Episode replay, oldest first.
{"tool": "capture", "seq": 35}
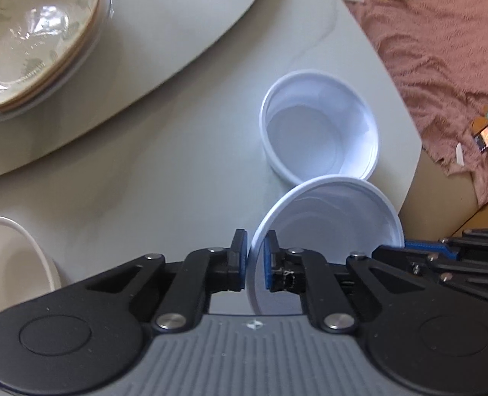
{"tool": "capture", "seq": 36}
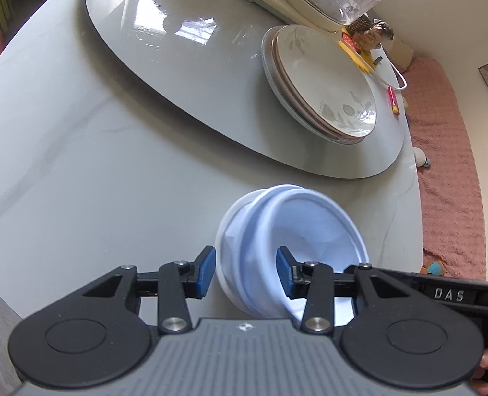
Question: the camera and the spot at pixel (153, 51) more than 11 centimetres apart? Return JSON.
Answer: {"result": true}

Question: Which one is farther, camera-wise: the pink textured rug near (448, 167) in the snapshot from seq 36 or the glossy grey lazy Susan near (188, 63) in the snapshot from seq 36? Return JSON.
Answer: {"result": "pink textured rug"}

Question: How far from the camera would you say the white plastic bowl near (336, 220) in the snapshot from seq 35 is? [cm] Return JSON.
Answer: {"result_cm": 20.6}

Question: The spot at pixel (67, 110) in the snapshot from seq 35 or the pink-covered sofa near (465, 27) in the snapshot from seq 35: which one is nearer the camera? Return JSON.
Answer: {"result": "spot at pixel (67, 110) in the snapshot from seq 35"}

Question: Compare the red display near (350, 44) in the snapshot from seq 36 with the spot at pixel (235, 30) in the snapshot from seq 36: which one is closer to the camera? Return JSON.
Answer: {"result": "spot at pixel (235, 30) in the snapshot from seq 36"}

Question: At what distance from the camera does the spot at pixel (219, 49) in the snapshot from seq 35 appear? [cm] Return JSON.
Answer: {"result_cm": 27.6}

